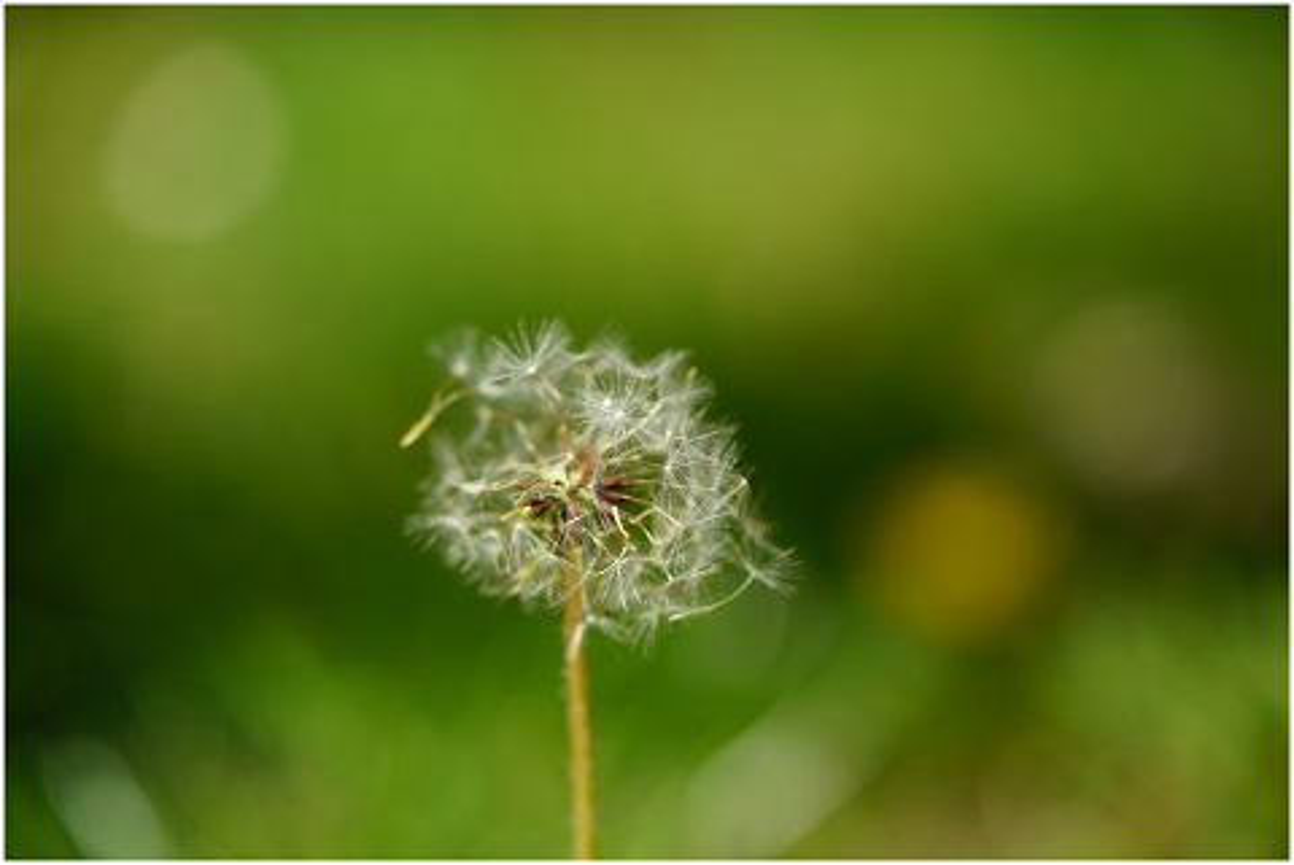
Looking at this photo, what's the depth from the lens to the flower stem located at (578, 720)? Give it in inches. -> 7.2 in
